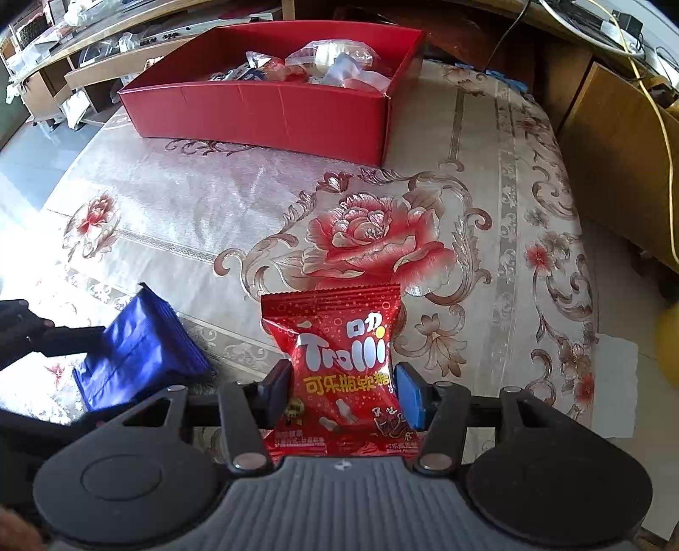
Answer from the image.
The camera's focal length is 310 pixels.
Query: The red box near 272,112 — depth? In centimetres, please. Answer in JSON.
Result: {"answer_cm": 21.1}
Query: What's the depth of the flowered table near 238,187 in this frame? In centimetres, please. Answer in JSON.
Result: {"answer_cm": 23.2}
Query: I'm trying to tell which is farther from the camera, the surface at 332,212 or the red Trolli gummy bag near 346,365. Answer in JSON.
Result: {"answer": "surface at 332,212"}
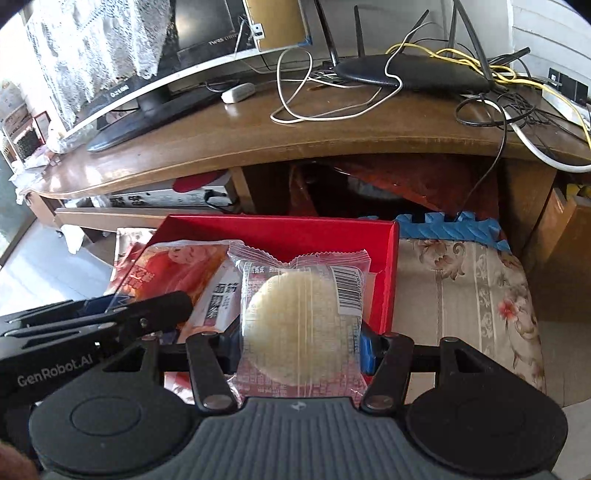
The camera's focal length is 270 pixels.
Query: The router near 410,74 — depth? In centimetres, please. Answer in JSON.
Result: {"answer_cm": 28.4}
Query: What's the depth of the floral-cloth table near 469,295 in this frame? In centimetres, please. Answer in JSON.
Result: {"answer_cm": 24.3}
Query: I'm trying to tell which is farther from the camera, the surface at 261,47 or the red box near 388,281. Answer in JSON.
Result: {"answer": "surface at 261,47"}
